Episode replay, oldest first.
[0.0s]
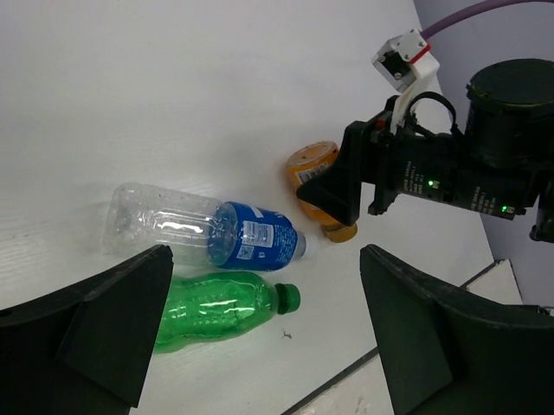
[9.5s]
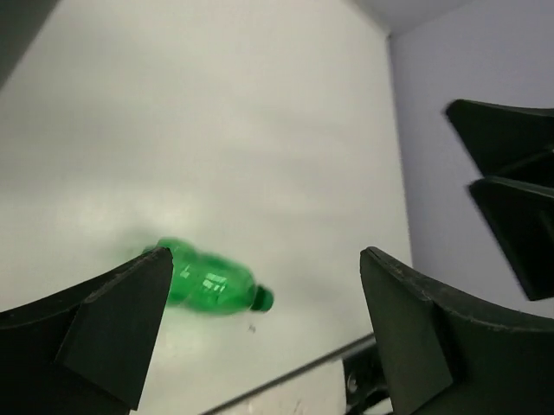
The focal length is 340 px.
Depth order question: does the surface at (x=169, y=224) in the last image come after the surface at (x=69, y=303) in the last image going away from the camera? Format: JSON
{"value": true}
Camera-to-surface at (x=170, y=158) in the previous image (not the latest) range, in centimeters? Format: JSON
{"value_cm": 33.8}
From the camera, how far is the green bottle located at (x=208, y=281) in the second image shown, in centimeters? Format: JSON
{"value_cm": 33.8}
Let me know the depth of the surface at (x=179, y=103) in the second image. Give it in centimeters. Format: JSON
{"value_cm": 39.4}
